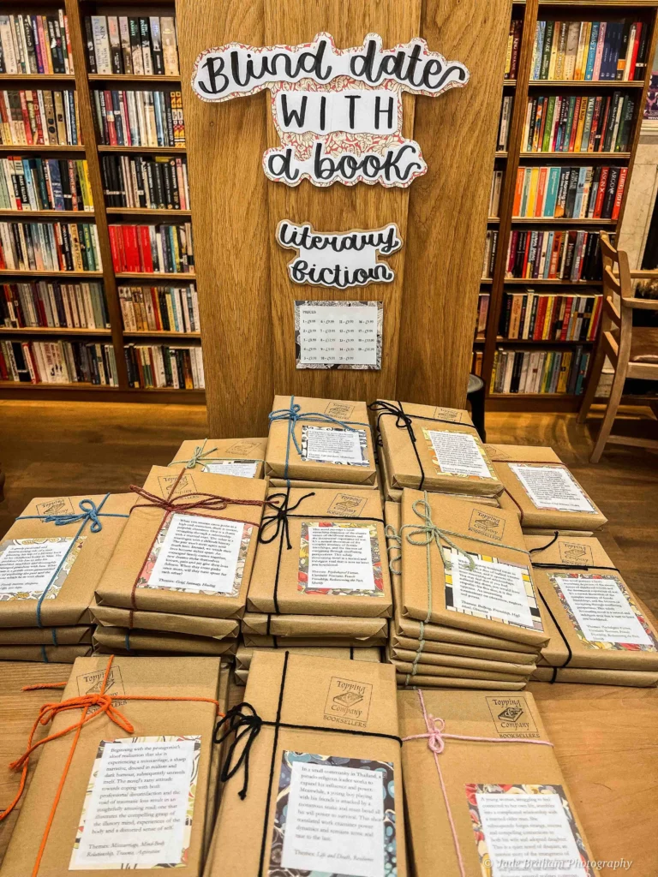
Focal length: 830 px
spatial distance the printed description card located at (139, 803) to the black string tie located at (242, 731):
10.5 centimeters.
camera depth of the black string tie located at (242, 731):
74.8 centimeters.
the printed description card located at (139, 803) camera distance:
70.4 centimeters.
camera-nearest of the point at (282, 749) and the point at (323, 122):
The point at (282, 749).
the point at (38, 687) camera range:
85.1 centimeters.
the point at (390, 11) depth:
99.8 centimeters.
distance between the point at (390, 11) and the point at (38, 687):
86.9 centimeters.
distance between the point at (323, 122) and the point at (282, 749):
73.9 centimeters.
